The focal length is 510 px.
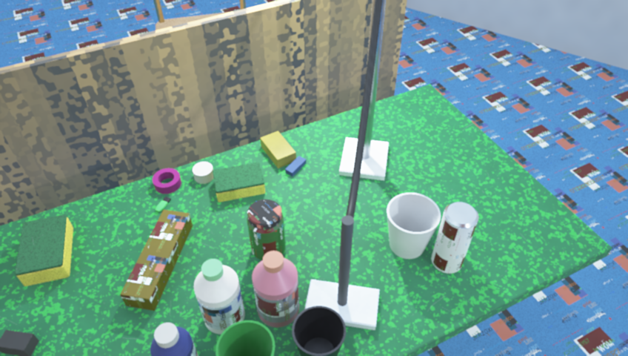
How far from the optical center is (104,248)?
0.92m

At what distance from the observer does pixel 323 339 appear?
796mm

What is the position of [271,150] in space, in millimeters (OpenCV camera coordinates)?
(-88, -58, 1062)

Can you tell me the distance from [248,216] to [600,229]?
5.906 feet

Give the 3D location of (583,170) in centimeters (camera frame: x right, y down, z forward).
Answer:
(122.5, -3.5, 233.0)

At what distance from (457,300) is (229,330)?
1.248ft

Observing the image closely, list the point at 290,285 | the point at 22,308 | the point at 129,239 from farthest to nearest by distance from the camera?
the point at 129,239 → the point at 22,308 → the point at 290,285

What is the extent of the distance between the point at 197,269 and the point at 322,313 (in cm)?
25.5

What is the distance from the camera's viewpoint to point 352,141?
3.594ft

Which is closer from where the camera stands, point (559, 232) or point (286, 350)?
point (286, 350)

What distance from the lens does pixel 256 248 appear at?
87.6 centimetres

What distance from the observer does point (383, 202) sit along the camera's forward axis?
1.00 metres

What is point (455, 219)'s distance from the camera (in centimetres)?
79.2

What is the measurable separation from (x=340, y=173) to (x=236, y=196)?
21.4 cm

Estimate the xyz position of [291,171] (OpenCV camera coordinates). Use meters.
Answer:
(-0.046, -0.013, 1.038)

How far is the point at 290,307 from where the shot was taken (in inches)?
30.97

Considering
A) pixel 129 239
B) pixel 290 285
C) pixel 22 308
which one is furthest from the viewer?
pixel 129 239

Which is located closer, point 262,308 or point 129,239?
point 262,308

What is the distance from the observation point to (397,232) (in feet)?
2.79

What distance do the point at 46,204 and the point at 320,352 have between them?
29.55 inches

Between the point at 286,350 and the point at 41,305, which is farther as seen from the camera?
the point at 41,305

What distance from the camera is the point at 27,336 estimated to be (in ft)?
2.56

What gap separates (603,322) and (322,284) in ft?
4.69
